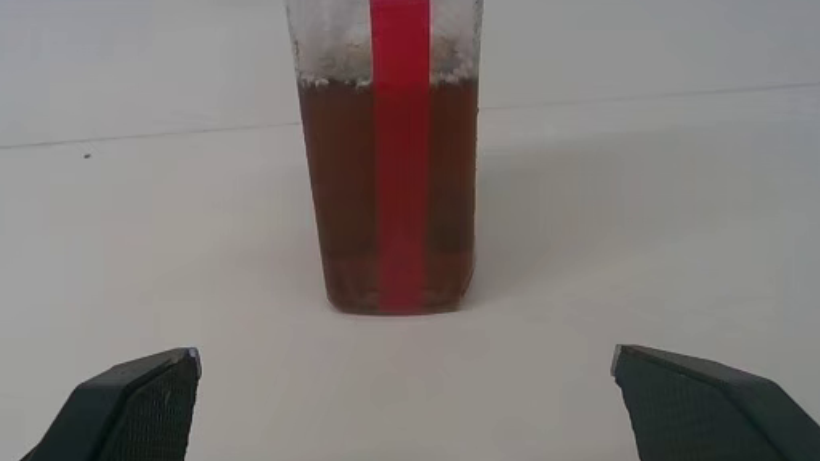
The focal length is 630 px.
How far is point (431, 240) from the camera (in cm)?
17.7
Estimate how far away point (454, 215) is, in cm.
17.3
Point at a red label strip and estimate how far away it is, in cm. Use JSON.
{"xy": [405, 207], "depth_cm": 17.1}
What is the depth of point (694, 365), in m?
0.084
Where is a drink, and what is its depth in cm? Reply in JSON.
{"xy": [337, 108], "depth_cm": 15.8}
